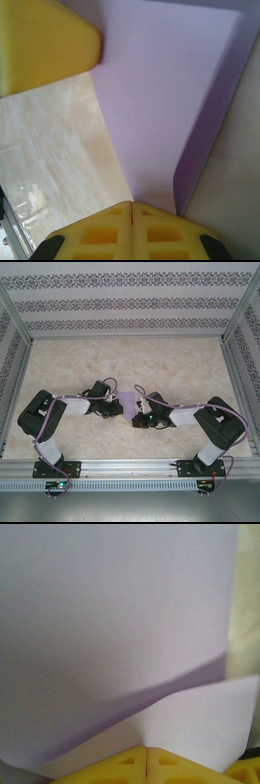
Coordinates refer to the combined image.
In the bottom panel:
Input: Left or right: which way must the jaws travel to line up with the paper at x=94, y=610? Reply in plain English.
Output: Left.
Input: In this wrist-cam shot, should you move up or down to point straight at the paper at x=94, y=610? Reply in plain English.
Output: Up from the camera's view.
